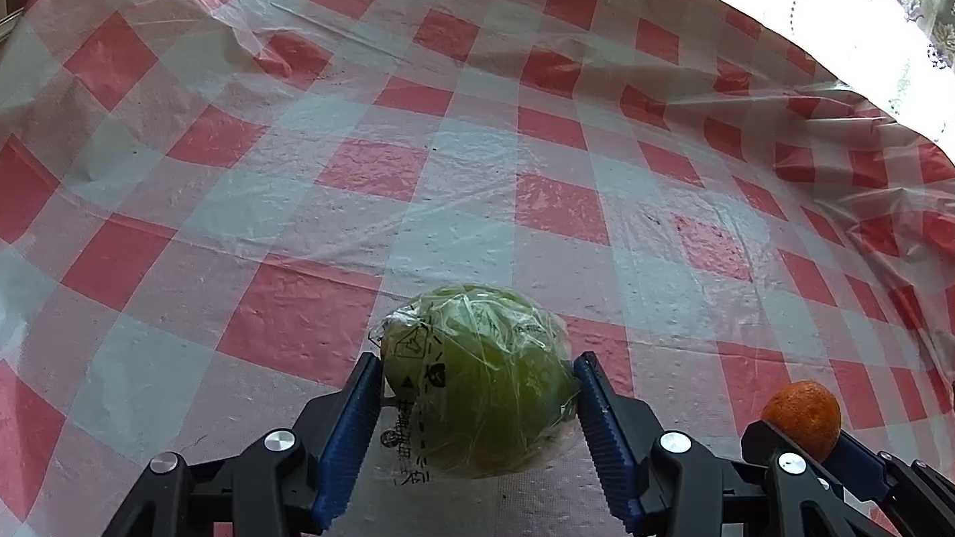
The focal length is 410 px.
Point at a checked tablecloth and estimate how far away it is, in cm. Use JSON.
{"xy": [410, 161], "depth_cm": 24.6}
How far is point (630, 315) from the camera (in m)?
0.19
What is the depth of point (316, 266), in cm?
17.4
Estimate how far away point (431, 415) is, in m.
0.10
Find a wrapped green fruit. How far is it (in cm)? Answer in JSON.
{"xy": [477, 385], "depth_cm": 9.5}
